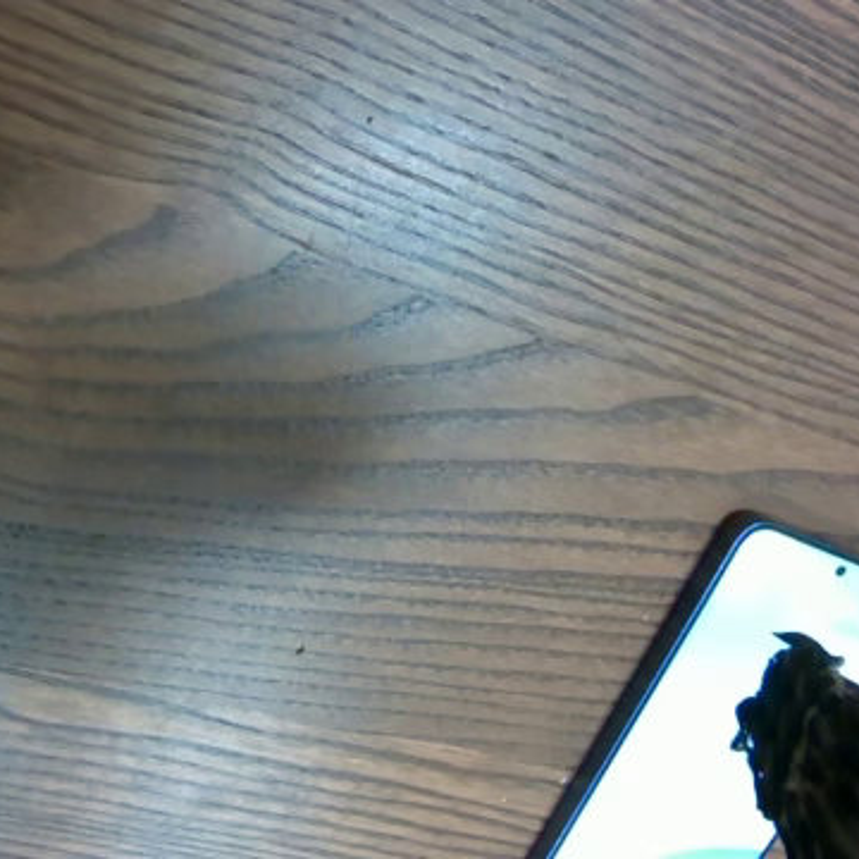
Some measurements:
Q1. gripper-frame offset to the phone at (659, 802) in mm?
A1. right by 101 mm, down by 139 mm, forward by 95 mm

